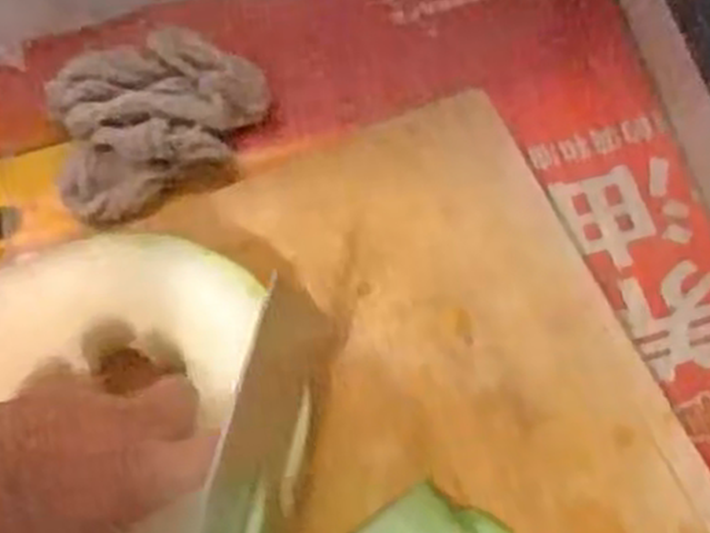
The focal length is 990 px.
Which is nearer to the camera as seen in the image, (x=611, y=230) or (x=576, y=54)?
(x=611, y=230)

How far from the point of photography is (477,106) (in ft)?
1.86

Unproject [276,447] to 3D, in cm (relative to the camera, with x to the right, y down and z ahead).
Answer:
(-3.7, 8.5, 46.3)

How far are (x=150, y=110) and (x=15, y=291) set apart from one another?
142 millimetres

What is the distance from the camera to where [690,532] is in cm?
45.9

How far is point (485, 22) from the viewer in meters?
0.64

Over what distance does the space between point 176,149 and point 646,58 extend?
0.941 feet

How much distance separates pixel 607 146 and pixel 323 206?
0.17m

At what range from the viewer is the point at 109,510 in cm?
40.2

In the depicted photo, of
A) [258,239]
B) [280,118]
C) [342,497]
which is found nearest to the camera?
[342,497]

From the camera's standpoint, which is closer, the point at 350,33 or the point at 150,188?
the point at 150,188

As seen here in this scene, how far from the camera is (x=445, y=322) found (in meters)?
0.52

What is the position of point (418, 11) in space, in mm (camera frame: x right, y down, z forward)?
(41, -162, 646)

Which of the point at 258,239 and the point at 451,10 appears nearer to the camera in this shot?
the point at 258,239

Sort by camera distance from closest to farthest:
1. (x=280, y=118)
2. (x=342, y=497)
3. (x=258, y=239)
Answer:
(x=342, y=497)
(x=258, y=239)
(x=280, y=118)

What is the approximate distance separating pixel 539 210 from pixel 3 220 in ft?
1.02

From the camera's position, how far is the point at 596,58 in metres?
0.61

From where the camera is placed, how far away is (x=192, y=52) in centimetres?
58.3

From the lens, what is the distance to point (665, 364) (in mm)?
523

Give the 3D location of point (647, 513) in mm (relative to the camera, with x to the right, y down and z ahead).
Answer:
(142, 120, 466)

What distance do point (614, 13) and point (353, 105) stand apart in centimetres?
17.3

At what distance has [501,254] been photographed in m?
0.53

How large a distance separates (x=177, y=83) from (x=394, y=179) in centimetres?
14.0
